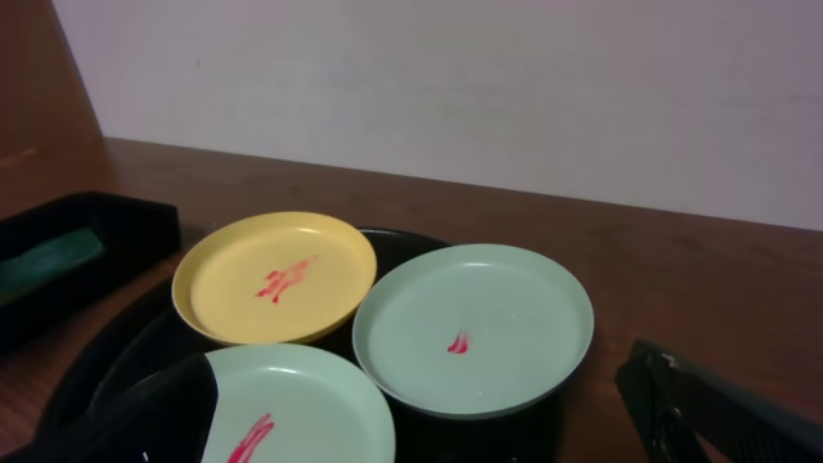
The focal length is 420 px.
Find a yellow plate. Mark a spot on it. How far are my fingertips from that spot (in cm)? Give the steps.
Where the fingertips would meet: pixel (406, 382), depth ~ 9.5 cm
Yellow plate: pixel (273, 282), depth ~ 39.6 cm
Ahead = object depth - fingertip depth = 39.6 - 9.5 = 30.1 cm
Right of the fingertips ~ -12.7 cm
Down from the fingertips ~ 1.5 cm
Distance = sqrt(ahead**2 + right**2 + down**2) = sqrt(30.1**2 + (-12.7)**2 + 1.5**2) = 32.7 cm
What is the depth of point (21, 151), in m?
0.802
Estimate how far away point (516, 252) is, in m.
0.387
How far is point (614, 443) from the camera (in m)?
0.265
